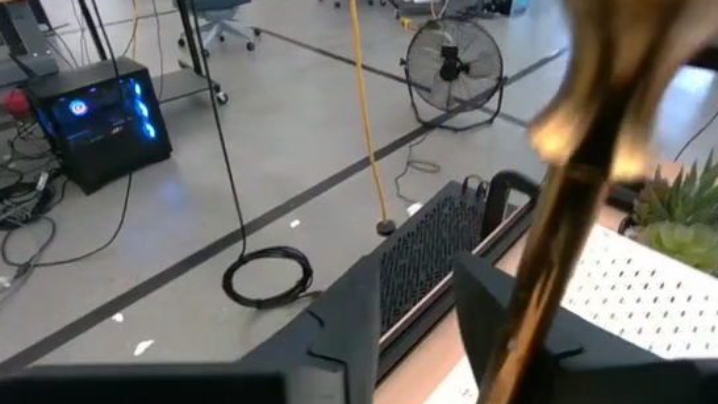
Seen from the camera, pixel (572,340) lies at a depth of 0.061 metres.
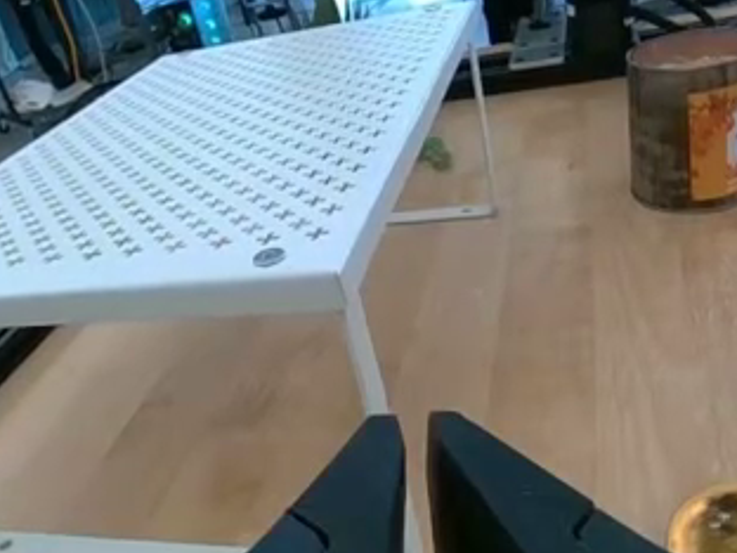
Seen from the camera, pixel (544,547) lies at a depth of 0.066 metres.
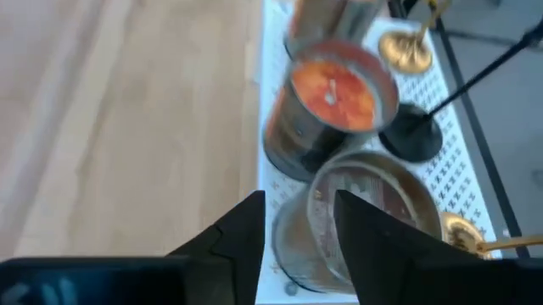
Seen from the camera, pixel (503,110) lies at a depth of 1.798 metres.
